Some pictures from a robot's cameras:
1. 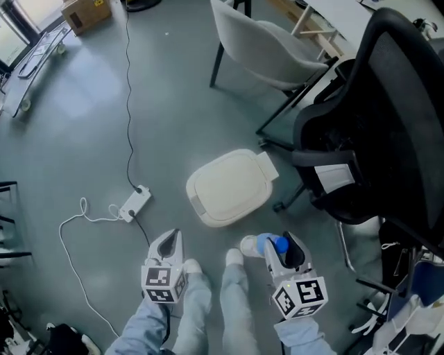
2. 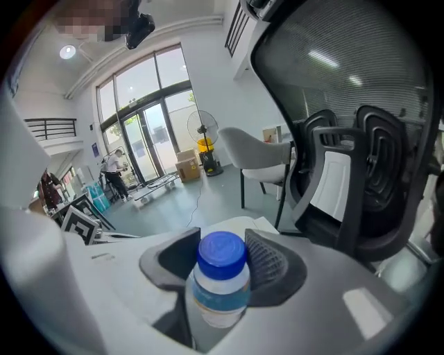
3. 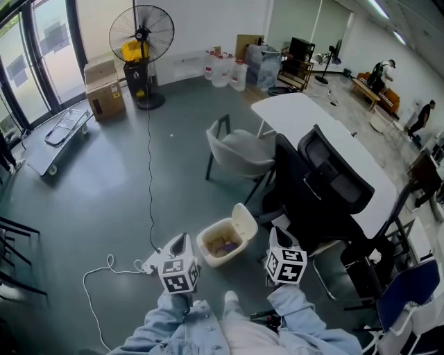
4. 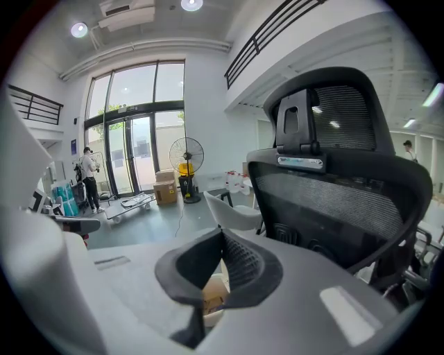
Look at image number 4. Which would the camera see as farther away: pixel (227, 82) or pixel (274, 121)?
pixel (227, 82)
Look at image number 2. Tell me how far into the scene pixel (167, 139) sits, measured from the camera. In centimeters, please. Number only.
292
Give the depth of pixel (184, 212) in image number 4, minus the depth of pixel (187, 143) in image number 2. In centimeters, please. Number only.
-118
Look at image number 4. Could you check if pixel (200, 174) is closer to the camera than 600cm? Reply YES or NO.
YES
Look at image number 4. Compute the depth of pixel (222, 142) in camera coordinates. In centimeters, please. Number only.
310
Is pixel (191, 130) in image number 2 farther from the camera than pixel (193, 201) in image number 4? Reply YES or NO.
YES
